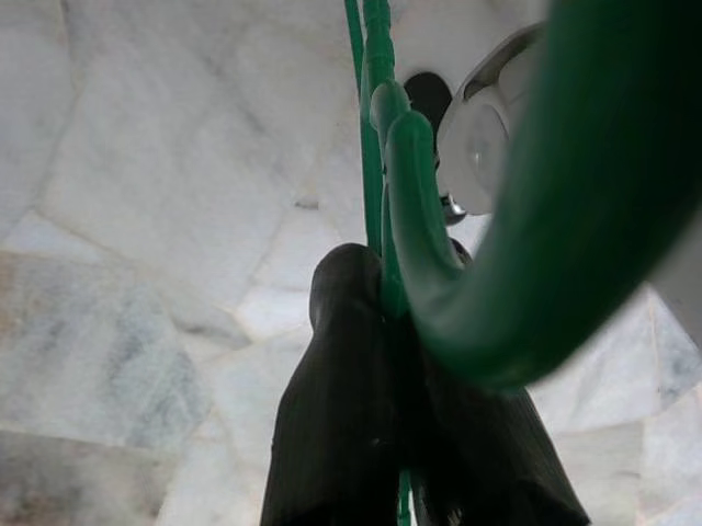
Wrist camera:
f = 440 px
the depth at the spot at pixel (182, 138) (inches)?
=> From the lens, the spot at pixel (182, 138) is about 23.6 in away.
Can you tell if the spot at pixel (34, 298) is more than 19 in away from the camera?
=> Yes
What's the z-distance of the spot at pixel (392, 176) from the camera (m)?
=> The camera is separated from the spot at pixel (392, 176) by 0.080 m.
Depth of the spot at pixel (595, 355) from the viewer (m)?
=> In camera coordinates, the spot at pixel (595, 355) has a depth of 0.706 m.
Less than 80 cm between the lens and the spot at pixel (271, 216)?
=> Yes
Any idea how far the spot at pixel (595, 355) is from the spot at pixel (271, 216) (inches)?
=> The straight-line distance between the spot at pixel (595, 355) and the spot at pixel (271, 216) is 21.9 in.
